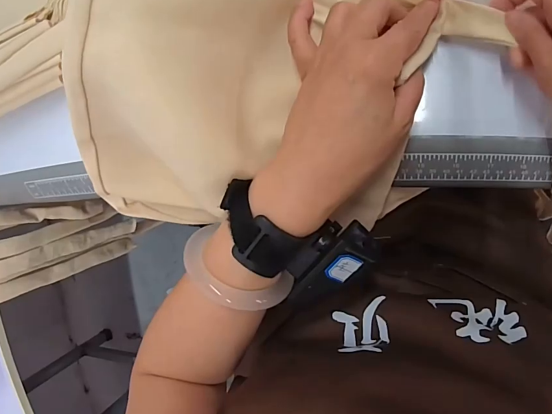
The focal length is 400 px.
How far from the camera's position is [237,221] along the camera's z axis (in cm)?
24.2

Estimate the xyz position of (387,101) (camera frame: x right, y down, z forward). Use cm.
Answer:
(5.9, -5.8, 20.4)

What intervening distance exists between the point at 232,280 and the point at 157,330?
77mm

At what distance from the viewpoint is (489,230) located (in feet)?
1.193

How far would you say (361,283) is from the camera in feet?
1.041

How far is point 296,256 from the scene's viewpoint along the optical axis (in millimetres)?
257

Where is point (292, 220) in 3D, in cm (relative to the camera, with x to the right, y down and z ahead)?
(0.9, 0.7, 22.8)

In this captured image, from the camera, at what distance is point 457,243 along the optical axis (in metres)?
0.382

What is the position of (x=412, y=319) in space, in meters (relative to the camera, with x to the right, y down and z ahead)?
(0.092, 0.077, 0.255)

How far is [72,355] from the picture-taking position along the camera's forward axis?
106.2 cm

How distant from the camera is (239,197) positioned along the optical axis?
0.805 feet

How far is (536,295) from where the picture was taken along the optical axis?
13.37 inches

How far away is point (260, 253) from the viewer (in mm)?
236
